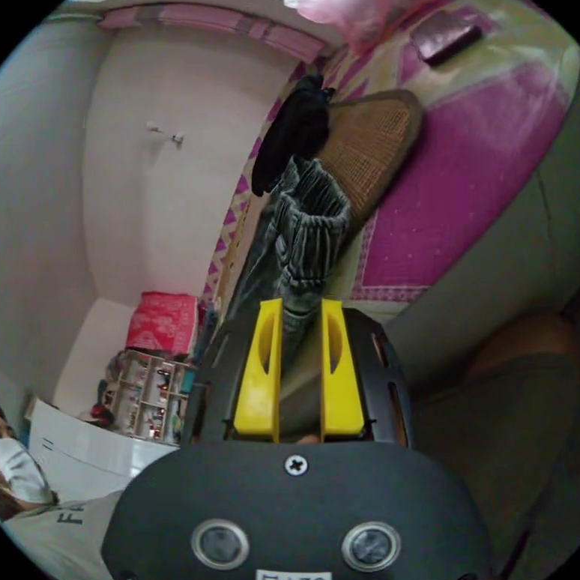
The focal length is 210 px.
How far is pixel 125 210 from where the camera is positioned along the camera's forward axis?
2156 millimetres

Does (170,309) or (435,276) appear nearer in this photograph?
(435,276)

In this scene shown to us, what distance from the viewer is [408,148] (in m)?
0.21

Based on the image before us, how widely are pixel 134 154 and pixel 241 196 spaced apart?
4.556 ft

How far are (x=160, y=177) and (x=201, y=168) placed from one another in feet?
1.73

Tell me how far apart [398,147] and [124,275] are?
3942 mm

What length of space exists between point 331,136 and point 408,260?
0.41 m

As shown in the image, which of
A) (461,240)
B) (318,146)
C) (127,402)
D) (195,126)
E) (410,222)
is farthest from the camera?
(127,402)

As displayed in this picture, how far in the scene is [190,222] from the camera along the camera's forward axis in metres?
2.40

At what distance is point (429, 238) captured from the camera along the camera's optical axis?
176mm

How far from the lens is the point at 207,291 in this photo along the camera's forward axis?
3289mm

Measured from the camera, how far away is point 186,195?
2.14 m

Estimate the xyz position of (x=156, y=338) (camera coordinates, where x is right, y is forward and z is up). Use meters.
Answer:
(-2.090, 2.862, -0.726)

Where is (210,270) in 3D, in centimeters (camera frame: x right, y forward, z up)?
(-117.3, 297.8, 28.5)

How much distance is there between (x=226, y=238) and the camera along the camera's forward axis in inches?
101.93

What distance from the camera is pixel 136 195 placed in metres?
2.05

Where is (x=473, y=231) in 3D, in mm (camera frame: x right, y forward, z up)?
(154, 133, 52)

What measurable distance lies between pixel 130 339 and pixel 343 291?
3603 millimetres

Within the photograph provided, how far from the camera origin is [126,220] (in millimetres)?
2254

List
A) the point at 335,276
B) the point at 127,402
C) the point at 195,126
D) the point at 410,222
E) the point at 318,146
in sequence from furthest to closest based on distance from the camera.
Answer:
1. the point at 127,402
2. the point at 195,126
3. the point at 318,146
4. the point at 335,276
5. the point at 410,222

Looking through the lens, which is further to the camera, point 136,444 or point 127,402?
point 127,402

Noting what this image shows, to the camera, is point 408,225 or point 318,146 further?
point 318,146

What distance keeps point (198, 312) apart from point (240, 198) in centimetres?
205.9
